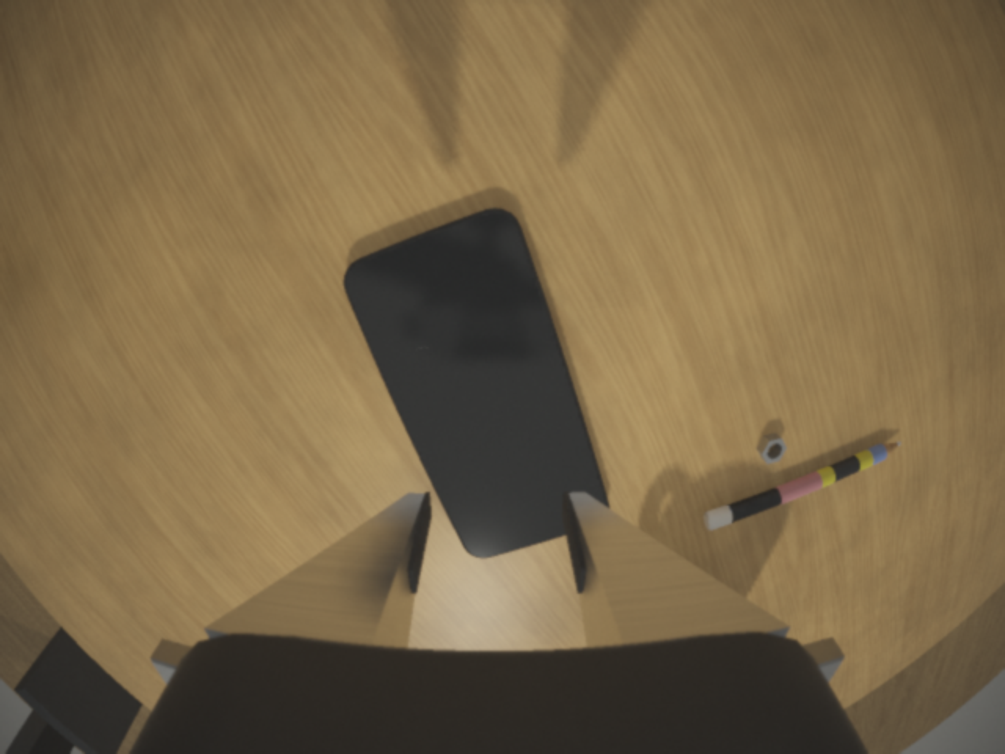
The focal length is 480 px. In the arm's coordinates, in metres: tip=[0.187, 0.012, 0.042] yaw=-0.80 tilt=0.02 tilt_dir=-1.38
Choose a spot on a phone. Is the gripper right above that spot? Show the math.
Phone: at (478, 377)
Spot straight below the gripper: (494, 403)
Gap right in the image: about -0.007 m
Gap up in the image: about 0.011 m
Image right, in the arm's axes = (cos(yaw), sin(yaw)) = (cos(-0.80), sin(-0.80)) = (0.697, -0.717)
Image up, in the arm's axes = (-sin(yaw), cos(yaw)) = (0.717, 0.697)
Move = gap right * image right + gap up * image up = -0.007 * (0.697, -0.717) + 0.011 * (0.717, 0.697) = (0.003, 0.013) m
New position = tip + move = (0.187, 0.012) + (0.003, 0.013) = (0.190, 0.025) m
Distance to move = sqrt(0.003^2 + 0.013^2) = 0.013 m
Lined up (within 0.02 m)? 0.013 < 0.02, so yes
